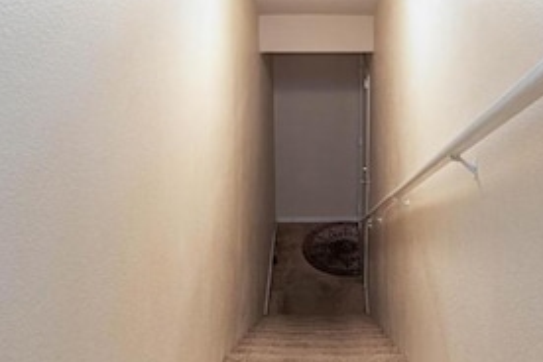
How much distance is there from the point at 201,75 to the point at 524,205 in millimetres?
1705

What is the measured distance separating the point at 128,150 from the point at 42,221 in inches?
22.5

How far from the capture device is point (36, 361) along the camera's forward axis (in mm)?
1277

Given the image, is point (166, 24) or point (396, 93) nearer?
point (166, 24)

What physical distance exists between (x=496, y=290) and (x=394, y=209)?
2387 mm

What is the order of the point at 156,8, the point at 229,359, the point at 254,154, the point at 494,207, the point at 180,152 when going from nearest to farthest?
1. the point at 494,207
2. the point at 156,8
3. the point at 180,152
4. the point at 229,359
5. the point at 254,154

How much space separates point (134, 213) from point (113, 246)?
21cm

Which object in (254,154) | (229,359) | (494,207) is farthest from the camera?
(254,154)

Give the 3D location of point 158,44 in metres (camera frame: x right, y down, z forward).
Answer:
(-0.31, -0.38, 2.20)

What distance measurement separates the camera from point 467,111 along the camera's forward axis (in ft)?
7.11

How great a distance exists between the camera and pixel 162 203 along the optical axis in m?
2.25

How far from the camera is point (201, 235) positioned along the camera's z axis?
9.97 feet

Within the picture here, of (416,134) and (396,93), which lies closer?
(416,134)

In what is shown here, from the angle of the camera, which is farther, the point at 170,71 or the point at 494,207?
the point at 170,71

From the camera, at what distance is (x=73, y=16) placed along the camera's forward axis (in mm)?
1447

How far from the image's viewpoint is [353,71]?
719cm

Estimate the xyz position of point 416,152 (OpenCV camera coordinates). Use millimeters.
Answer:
(631, -124, 3380)

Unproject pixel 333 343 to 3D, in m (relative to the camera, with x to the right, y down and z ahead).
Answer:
(0.37, 0.97, 4.65)

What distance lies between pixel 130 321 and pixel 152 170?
436mm

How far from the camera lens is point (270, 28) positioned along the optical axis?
18.3 ft

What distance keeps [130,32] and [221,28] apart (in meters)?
1.71

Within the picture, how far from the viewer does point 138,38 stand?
1.95m

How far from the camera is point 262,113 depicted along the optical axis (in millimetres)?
5936
